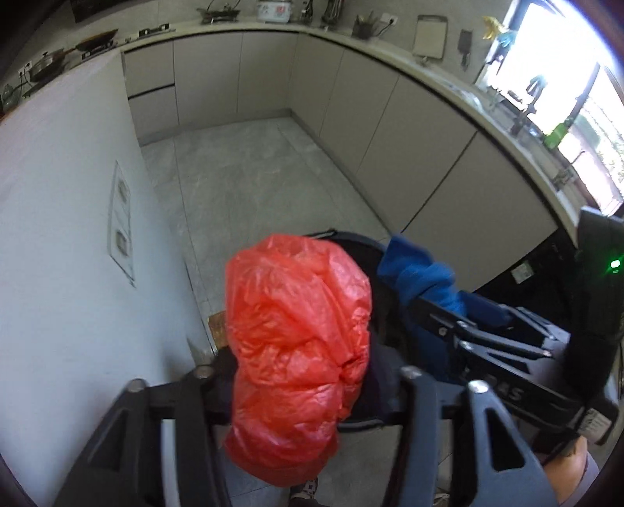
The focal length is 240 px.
- From the camera's viewpoint, is point [201, 277] closer in than point [258, 351]? Yes or no?
- no
- Camera-to-point [317, 211] range?
- 1232 millimeters
- How distant is point [435, 250] from point [258, 351]?
- 1109 millimeters
